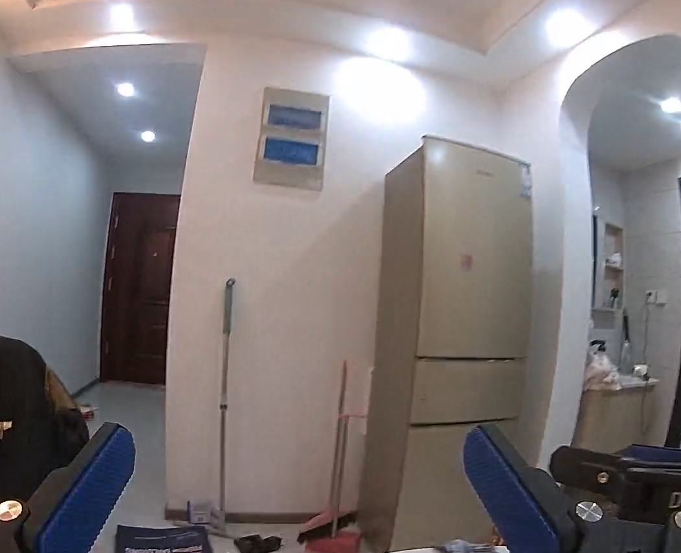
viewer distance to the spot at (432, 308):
1398 mm.
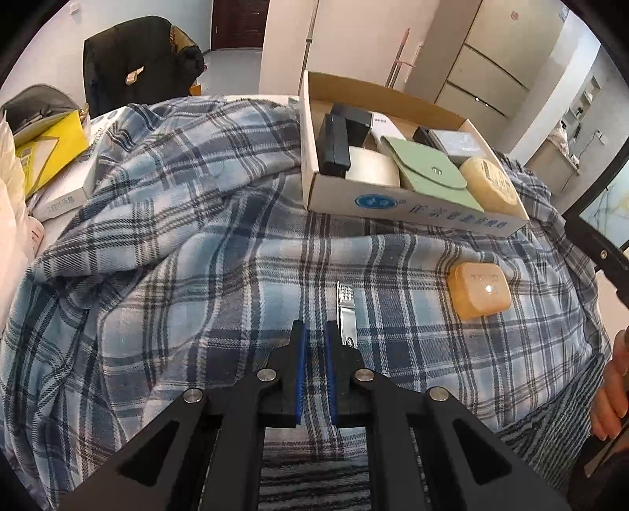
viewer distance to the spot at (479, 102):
828 mm.
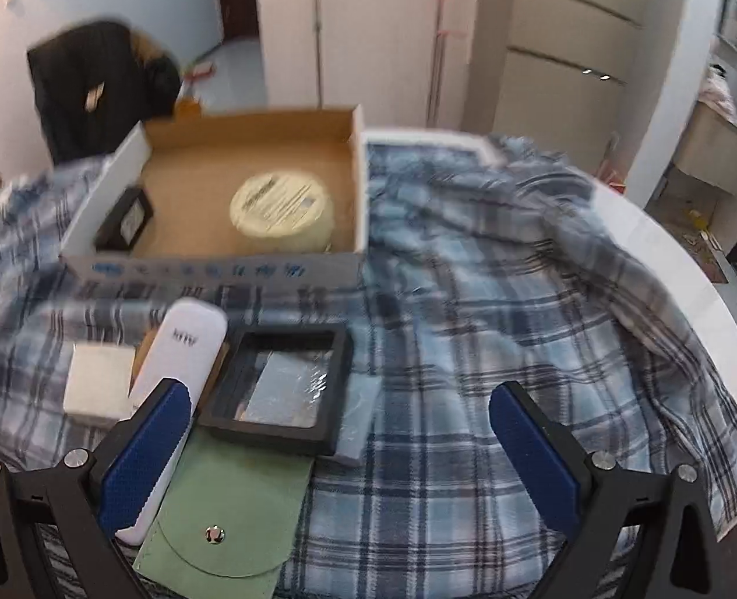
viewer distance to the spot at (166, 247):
259 mm.
